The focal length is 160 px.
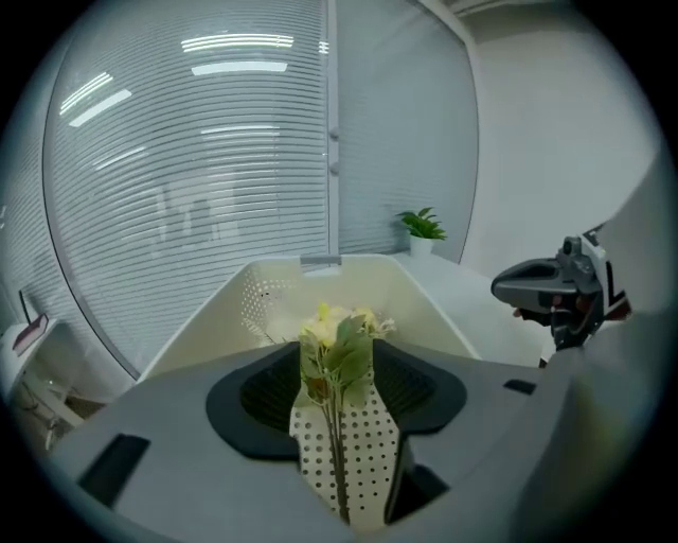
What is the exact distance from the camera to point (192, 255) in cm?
36.1

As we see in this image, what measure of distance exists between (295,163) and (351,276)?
1.175 ft

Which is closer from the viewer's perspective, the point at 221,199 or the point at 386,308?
the point at 386,308

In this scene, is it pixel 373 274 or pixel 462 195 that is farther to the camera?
pixel 462 195

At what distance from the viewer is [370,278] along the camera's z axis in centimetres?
28.3

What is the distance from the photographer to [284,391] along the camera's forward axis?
0.232ft

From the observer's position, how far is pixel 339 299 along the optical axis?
29.8cm

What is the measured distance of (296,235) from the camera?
0.484 metres

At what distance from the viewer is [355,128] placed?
1.367 ft

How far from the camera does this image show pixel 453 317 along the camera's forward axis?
1.055 feet

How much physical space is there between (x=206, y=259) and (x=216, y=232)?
0.087 m

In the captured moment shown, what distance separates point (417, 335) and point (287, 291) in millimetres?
221

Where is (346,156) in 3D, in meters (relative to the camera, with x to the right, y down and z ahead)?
(0.028, -0.359, 0.448)

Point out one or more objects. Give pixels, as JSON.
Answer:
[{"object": "flowers", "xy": [340, 345]}]

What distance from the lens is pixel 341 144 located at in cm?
42.4

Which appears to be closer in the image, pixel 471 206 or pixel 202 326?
pixel 202 326

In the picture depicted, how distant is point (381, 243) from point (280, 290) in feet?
1.651

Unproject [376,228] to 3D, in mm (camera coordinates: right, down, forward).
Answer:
(154, -160, 618)
